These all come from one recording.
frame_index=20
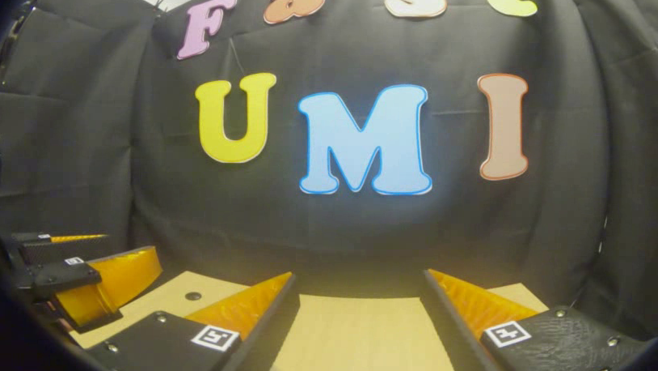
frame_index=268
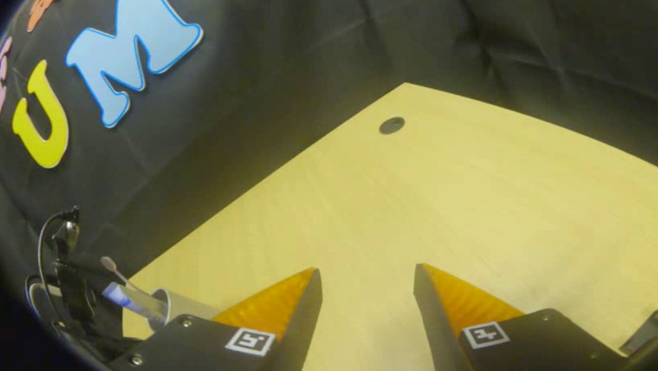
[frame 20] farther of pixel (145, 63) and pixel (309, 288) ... Pixel (145, 63)
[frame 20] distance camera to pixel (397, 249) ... 24 in
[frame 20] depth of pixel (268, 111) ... 26 in
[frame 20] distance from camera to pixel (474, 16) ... 18 in
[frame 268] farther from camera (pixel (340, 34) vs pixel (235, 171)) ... Pixel (235, 171)
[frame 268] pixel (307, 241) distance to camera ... 14 in
